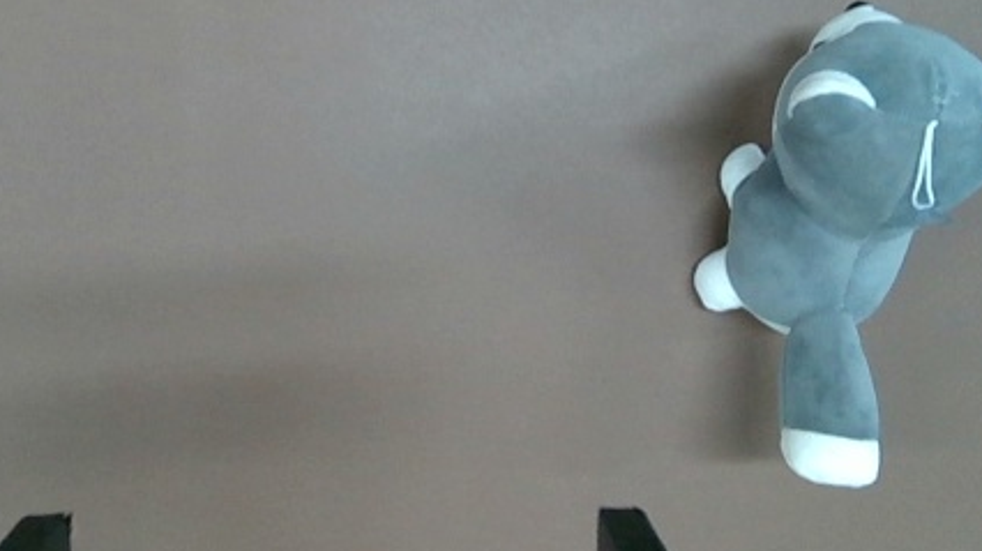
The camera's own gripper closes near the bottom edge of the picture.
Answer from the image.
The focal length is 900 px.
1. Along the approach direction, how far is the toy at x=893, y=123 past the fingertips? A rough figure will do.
29 centimetres
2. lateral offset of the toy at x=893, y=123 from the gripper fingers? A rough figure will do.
right: 26 centimetres
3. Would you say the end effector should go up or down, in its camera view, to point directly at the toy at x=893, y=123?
up
